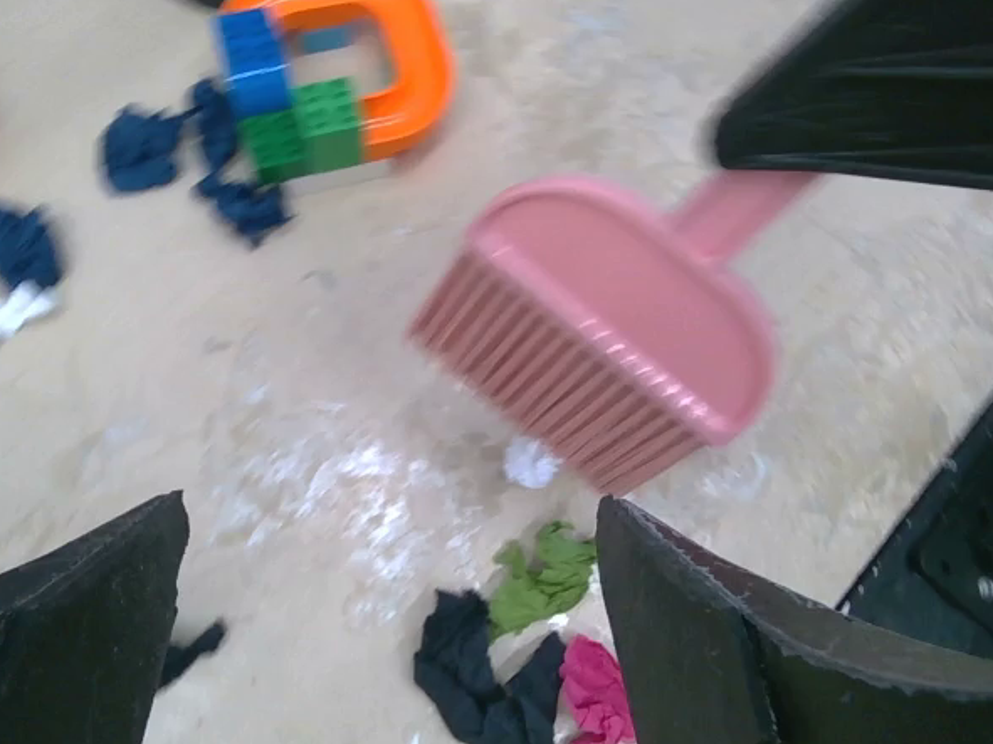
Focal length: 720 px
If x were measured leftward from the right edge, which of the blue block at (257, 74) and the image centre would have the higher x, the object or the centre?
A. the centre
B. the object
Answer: B
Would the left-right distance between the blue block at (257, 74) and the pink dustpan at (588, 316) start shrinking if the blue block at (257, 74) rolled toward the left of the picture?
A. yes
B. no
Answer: B
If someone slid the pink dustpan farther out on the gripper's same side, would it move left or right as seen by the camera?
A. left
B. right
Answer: B
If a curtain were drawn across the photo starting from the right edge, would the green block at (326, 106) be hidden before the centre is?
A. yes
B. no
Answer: B
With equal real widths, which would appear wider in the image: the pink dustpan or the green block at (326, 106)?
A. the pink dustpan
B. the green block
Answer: A
